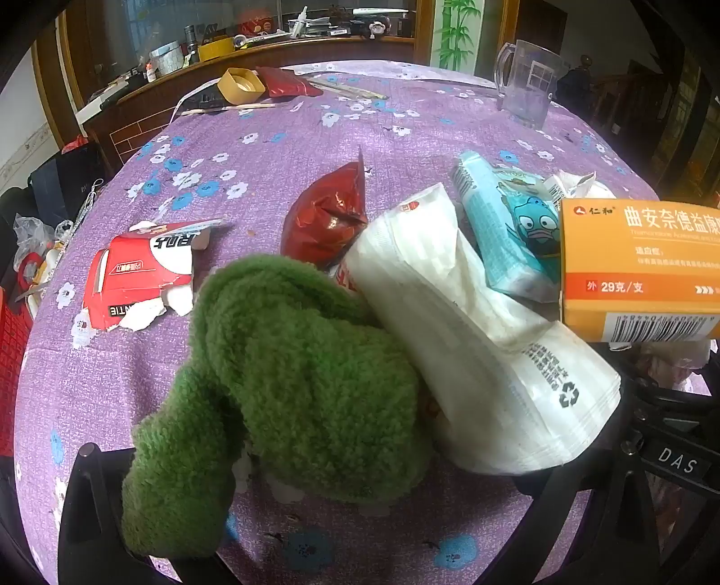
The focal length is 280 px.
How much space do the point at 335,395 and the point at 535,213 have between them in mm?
110

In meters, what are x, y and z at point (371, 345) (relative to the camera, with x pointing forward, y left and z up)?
(0.069, -0.003, -0.011)

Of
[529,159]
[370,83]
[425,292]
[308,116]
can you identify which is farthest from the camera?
[370,83]

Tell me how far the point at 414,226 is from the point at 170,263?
0.117 m

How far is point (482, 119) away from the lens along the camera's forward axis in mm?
304

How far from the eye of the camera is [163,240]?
117mm

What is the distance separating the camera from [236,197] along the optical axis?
0.187m

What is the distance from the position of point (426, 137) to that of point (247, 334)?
0.850 feet

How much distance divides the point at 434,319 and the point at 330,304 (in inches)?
1.20

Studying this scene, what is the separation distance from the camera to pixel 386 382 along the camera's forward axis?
6.4 centimetres

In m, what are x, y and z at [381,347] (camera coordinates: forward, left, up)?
(0.070, -0.006, -0.012)

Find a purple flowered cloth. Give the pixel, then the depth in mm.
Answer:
(279, 149), 227 mm

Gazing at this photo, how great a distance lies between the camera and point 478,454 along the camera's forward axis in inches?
2.46

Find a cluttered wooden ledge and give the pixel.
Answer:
(314, 45)

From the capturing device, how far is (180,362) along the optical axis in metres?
0.116

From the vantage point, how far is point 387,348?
0.071 metres

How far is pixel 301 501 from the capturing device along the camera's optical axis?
87 millimetres

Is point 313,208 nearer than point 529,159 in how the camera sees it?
Yes

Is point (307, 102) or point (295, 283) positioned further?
point (307, 102)

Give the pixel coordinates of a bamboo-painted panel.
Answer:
(455,32)
